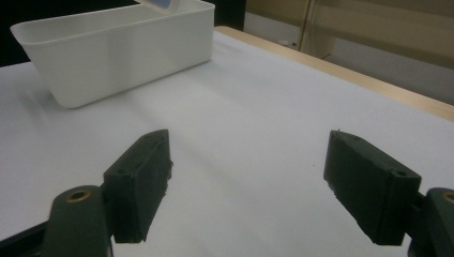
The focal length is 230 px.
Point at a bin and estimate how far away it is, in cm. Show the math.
Pixel: (118, 48)
Edge pixels: (36, 67), (212, 34)
Size in the image = √((212 − 36)² + (67 − 34)²) = 179 px
True size ≈ 25.6 cm
Distance from the camera = focal length × true size / size in the image = 230 × 25.6 / 179 = 32.9 cm
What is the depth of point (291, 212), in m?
0.207
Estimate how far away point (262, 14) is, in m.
1.776
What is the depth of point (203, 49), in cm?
40.9
